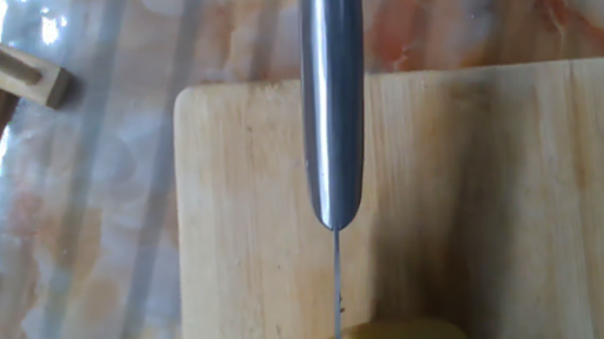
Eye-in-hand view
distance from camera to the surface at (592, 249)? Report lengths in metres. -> 0.291m
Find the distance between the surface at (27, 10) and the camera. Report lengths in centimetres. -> 33.8cm
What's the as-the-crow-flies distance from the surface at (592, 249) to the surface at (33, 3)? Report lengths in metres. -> 0.306m
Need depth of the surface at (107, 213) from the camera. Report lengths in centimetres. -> 32.5cm
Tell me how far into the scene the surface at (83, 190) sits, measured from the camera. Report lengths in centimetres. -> 32.7cm
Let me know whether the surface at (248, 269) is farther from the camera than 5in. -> Yes
